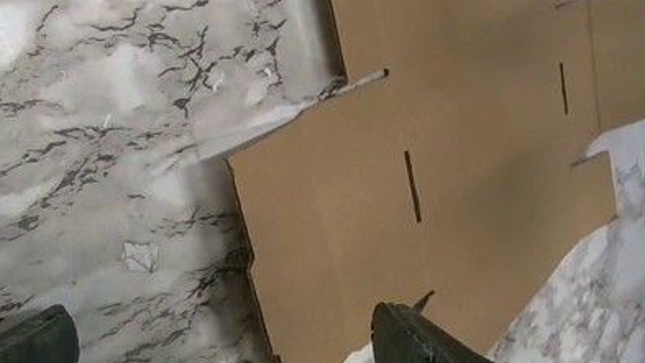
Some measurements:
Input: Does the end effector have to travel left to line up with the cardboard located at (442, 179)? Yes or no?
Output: No
